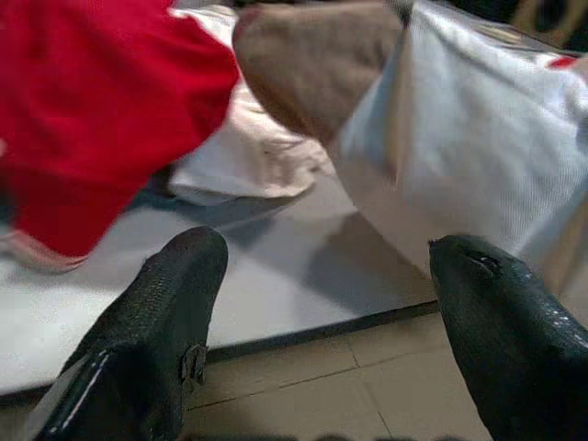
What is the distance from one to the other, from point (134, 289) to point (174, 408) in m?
0.02

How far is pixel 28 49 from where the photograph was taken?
170 millimetres

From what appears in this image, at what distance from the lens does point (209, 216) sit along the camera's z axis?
0.816ft

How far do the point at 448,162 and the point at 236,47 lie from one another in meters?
0.12

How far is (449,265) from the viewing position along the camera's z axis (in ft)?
0.29

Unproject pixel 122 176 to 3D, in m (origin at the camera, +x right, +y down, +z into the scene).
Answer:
(-0.082, -0.022, 0.175)

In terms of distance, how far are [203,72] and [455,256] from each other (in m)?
0.18

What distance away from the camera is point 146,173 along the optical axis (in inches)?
7.21

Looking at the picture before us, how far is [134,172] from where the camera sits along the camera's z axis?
0.18 m

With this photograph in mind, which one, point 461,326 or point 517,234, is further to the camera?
point 517,234

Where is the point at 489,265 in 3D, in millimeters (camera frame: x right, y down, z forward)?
(40, 9, 76)

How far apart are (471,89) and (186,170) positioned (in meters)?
0.16

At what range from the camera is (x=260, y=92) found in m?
0.20

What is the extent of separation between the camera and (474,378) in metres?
0.08

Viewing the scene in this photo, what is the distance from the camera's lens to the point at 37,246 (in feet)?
0.57

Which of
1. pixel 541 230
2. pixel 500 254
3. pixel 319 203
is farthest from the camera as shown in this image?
pixel 319 203

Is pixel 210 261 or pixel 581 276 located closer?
pixel 210 261

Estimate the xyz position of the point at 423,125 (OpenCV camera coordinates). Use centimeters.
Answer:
(5.5, -4.2, 15.8)

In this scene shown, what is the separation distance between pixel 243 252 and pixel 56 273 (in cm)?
10.1

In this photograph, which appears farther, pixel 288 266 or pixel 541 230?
pixel 288 266

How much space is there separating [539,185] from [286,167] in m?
0.19

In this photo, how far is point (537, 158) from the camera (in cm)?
14.6

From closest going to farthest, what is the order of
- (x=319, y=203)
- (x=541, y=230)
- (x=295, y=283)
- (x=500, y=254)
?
(x=500, y=254) → (x=541, y=230) → (x=295, y=283) → (x=319, y=203)
